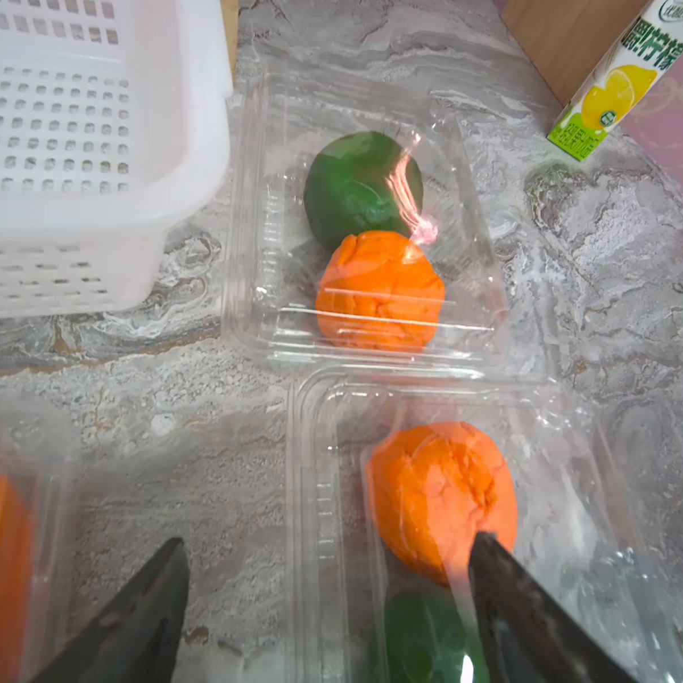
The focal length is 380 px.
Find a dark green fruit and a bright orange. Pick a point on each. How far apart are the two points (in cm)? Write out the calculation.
Dark green fruit: at (352, 205), depth ≈ 21.4 cm
Bright orange: at (439, 473), depth ≈ 15.5 cm
Offset across the image ≈ 12.4 cm
Depth offset = 21.4 - 15.5 = 5.9 cm
Straight-line distance = sqrt(offset across the image^2 + depth offset^2) = sqrt(12.4^2 + 5.9^2) = 13.7 cm
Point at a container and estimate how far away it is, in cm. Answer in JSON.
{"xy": [7, 140], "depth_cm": 22.3}
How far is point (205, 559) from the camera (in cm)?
16.4
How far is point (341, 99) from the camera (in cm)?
33.8
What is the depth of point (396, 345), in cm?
20.4
